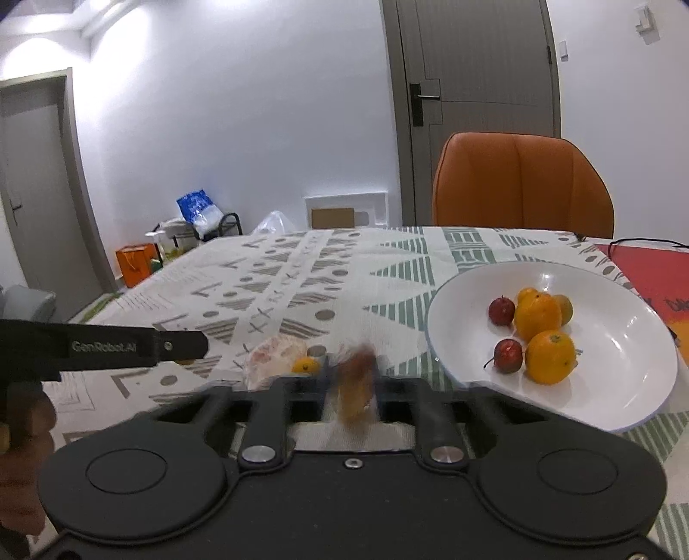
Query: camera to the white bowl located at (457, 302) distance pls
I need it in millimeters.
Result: 256
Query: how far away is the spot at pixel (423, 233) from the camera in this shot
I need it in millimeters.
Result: 485
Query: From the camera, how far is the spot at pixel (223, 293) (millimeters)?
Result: 372
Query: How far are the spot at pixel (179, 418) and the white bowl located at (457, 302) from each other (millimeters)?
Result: 228
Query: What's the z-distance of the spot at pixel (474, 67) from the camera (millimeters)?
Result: 1259
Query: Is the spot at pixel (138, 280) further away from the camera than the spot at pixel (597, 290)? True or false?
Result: true
